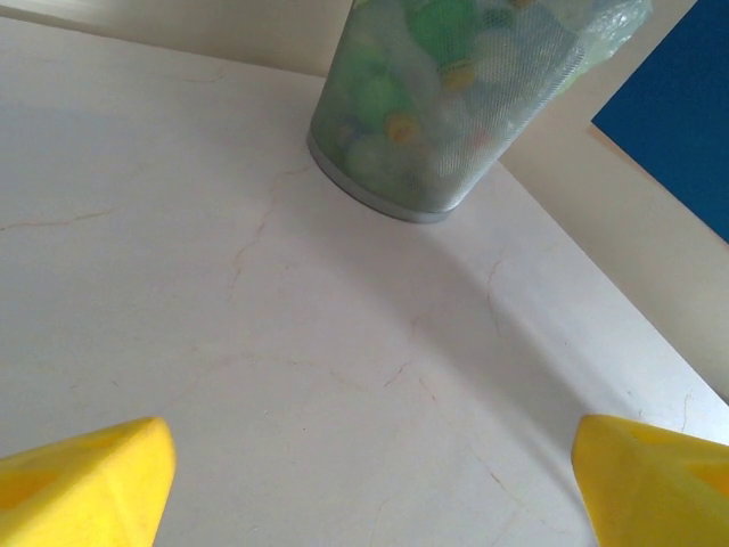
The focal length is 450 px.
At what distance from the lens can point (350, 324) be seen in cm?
37.7

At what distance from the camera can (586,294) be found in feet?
1.96

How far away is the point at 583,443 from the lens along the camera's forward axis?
90 mm

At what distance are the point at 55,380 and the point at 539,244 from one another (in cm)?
57.9

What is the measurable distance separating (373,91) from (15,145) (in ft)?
1.00

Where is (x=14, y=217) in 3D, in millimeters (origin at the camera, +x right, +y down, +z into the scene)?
(-241, -38, 304)

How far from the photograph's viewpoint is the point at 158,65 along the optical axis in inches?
19.97

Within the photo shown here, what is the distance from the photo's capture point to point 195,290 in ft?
1.08

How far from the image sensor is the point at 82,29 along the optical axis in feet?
1.66

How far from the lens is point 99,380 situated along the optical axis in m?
0.26

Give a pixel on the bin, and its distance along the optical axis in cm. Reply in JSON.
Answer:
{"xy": [439, 108], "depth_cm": 41.8}

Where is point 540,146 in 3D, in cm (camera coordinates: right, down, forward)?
(31.7, -22.8, 80.5)

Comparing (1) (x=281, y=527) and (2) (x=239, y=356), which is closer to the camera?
(1) (x=281, y=527)

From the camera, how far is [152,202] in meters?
0.37

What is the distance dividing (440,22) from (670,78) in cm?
47.2

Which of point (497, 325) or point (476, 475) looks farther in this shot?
point (497, 325)

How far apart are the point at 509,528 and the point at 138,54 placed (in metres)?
0.59

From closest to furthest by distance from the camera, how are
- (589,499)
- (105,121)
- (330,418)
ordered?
(589,499) → (330,418) → (105,121)
